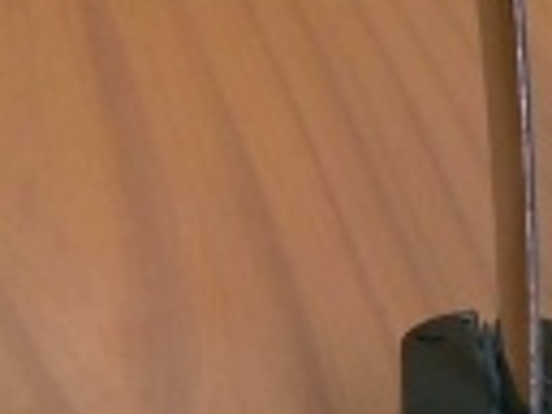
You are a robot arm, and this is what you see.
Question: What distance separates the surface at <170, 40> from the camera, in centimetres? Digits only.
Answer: 15.3

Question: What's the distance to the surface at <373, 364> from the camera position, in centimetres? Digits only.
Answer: 12.6

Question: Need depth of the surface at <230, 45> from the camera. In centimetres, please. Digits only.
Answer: 15.2

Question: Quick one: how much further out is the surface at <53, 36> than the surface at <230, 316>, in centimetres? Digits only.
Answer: 2.4

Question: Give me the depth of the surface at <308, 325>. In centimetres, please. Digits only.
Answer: 12.9

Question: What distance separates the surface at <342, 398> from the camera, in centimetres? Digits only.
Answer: 12.3

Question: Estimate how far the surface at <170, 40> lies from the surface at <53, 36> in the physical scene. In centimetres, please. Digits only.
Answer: 1.8

